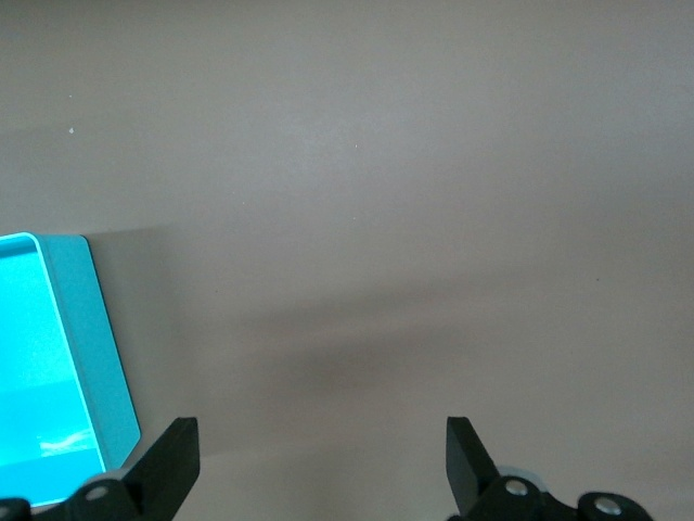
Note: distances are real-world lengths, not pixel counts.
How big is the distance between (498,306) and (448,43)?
1.146 ft

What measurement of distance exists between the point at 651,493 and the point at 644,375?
0.189 metres

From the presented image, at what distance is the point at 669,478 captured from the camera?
0.622m

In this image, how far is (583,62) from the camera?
531 mm

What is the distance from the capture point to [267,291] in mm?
572

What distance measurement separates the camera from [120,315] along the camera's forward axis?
57.6 centimetres

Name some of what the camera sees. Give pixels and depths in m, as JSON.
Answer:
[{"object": "turquoise bin", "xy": [110, 358], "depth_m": 0.557}]

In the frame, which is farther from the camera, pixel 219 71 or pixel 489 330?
pixel 489 330

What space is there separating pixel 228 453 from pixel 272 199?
37.2 centimetres

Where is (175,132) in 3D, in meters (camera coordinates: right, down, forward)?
(-0.226, -0.171, 0.540)

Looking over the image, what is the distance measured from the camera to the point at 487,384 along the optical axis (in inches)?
23.48

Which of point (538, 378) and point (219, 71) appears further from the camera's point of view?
point (538, 378)

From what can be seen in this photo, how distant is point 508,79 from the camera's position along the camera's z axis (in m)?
0.533

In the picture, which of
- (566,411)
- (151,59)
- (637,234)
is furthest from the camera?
(566,411)

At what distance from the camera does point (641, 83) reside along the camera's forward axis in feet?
1.757

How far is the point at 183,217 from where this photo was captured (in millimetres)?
556

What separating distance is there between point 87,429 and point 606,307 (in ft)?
2.481

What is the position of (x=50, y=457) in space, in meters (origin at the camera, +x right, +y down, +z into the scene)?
(-0.435, 0.279, 0.605)
